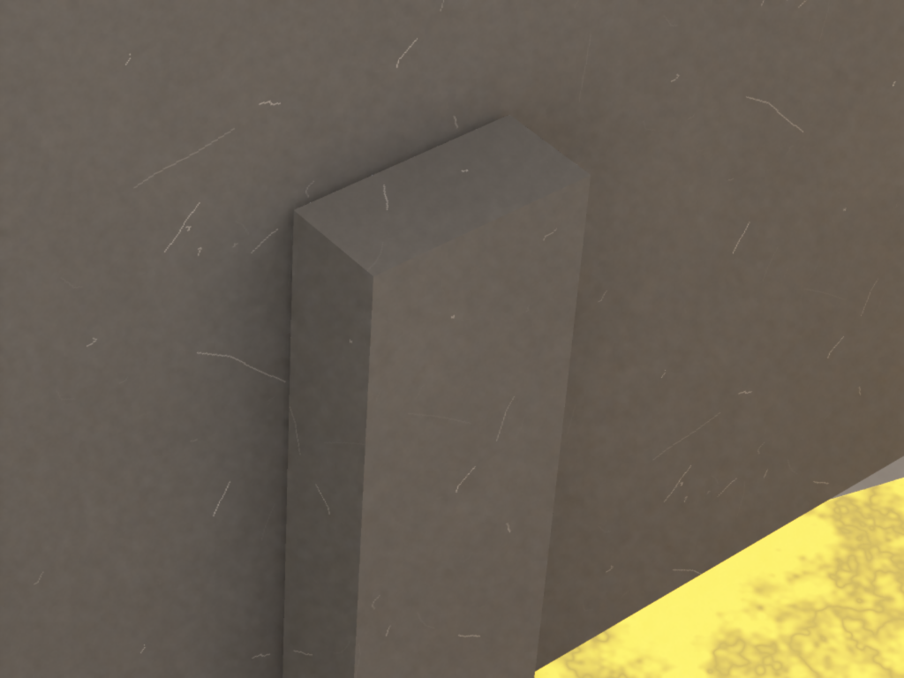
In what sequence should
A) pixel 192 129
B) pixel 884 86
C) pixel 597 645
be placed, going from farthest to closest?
pixel 597 645, pixel 884 86, pixel 192 129

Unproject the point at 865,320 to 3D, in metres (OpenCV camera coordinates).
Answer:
(0.107, -0.005, 0.702)

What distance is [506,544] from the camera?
595 mm

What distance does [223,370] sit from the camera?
0.541m

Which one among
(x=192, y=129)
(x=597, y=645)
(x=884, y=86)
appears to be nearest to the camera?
(x=192, y=129)

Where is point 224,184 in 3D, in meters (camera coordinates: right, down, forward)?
(-0.043, -0.029, 0.511)

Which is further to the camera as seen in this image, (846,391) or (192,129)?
(846,391)

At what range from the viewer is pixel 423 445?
0.553 metres

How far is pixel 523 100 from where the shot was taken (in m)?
0.557

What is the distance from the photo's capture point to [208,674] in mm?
595

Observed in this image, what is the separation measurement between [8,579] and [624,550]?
20.1 cm

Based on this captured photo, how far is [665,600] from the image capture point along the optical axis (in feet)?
2.762

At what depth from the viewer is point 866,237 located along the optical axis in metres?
0.679

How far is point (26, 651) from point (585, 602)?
18.3 centimetres

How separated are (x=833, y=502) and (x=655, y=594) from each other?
18.6cm

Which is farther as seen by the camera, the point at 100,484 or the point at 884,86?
the point at 884,86

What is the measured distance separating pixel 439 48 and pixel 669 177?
9.4 cm

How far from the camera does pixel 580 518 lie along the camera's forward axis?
662 mm

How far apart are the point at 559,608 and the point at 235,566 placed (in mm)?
125

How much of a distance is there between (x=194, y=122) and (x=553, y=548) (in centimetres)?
20.2

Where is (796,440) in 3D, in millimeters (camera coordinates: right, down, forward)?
(91, 27, 713)

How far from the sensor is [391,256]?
51.6 cm

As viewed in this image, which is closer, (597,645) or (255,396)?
(255,396)
